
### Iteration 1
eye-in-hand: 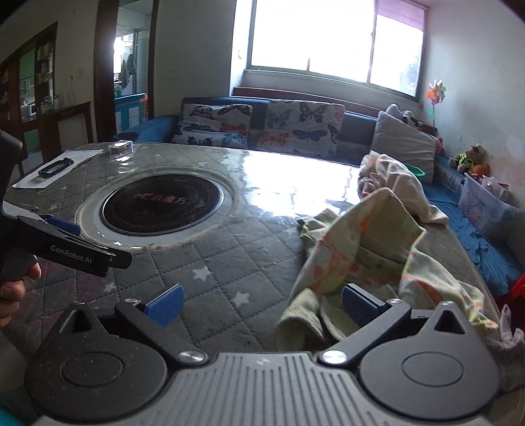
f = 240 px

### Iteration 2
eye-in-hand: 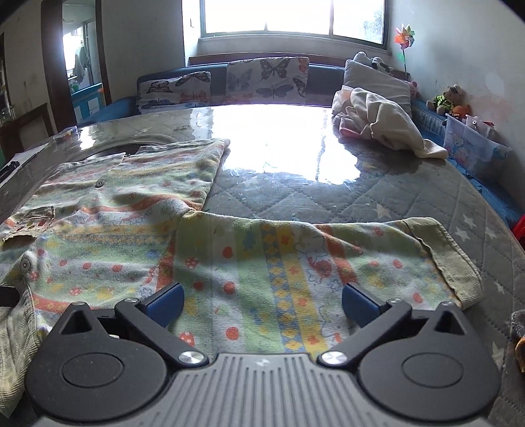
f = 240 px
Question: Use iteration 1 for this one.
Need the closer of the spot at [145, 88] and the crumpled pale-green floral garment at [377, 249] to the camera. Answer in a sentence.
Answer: Between the spot at [145, 88] and the crumpled pale-green floral garment at [377, 249], the one more in the foreground is the crumpled pale-green floral garment at [377, 249].

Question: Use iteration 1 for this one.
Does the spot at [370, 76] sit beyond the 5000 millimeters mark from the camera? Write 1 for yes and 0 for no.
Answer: 0

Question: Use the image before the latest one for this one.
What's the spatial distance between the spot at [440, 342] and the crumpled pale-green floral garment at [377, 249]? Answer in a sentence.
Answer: distance from the spot at [440, 342] to the crumpled pale-green floral garment at [377, 249] is roughly 269 millimeters

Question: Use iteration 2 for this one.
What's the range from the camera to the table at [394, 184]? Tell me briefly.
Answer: The depth at the table at [394, 184] is 264 millimeters.

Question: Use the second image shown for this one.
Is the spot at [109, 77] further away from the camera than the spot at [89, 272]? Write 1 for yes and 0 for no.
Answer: 1

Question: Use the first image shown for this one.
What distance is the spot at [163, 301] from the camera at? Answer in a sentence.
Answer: The photo places the spot at [163, 301] at a depth of 103 millimeters.

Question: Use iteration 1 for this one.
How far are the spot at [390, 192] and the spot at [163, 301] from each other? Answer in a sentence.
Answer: The spot at [163, 301] lies at a distance from the spot at [390, 192] of about 332 millimeters.

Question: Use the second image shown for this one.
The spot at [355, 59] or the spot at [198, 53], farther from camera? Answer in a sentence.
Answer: Comparing how far the spot at [355, 59] and the spot at [198, 53] are from the camera, the farther is the spot at [198, 53].

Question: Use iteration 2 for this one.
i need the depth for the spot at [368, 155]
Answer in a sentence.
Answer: The camera is separated from the spot at [368, 155] by 325 millimeters.

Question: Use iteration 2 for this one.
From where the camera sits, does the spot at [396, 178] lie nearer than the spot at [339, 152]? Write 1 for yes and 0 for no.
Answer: 1

